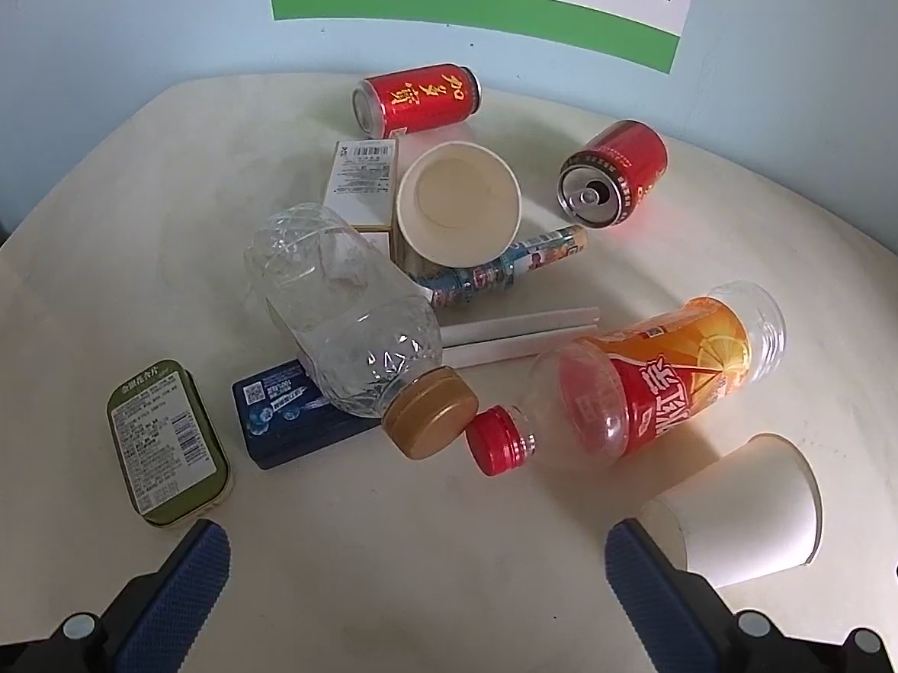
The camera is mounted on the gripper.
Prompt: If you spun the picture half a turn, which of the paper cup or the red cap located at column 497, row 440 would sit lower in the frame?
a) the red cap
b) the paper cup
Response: b) the paper cup

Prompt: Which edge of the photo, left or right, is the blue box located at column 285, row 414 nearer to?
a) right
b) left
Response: b) left

